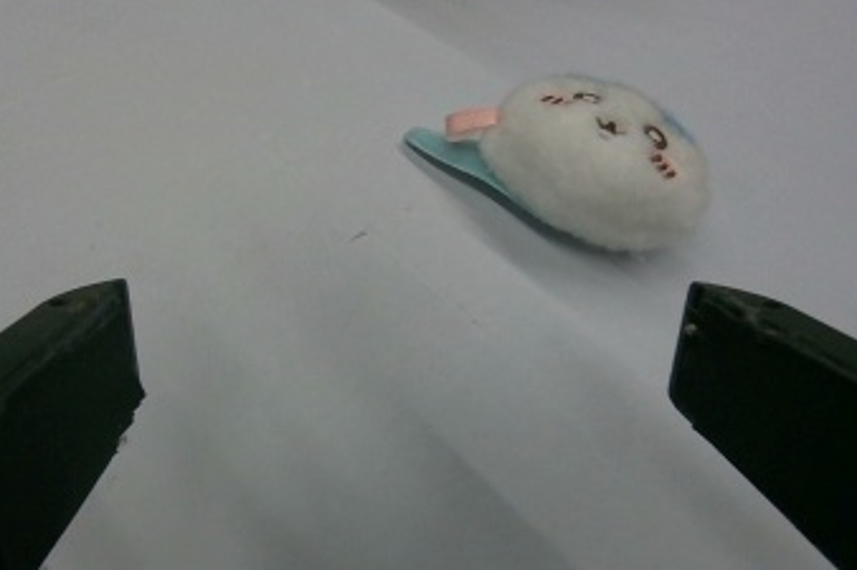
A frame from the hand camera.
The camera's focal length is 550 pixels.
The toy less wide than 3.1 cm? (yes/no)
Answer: No
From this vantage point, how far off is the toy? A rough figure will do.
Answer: About 14 cm
